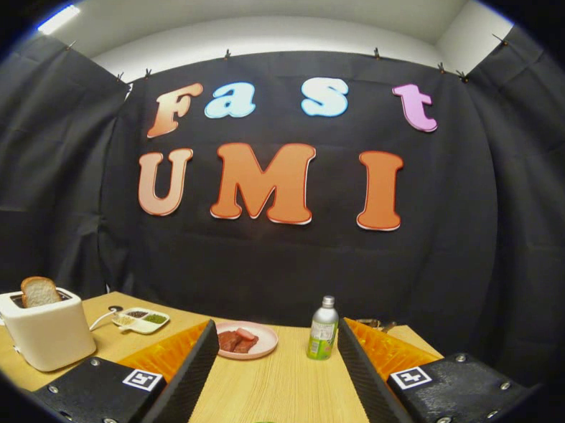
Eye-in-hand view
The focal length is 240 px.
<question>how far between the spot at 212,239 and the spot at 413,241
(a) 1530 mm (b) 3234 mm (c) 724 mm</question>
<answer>(c)</answer>
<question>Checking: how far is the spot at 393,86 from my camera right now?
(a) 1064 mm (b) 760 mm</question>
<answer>(b)</answer>
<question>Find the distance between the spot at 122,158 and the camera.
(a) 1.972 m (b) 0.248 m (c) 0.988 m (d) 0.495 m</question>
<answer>(c)</answer>
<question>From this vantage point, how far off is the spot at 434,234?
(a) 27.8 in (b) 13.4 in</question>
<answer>(a)</answer>
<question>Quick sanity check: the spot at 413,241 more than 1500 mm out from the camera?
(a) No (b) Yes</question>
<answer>(a)</answer>
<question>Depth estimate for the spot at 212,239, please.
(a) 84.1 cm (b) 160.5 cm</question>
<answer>(a)</answer>
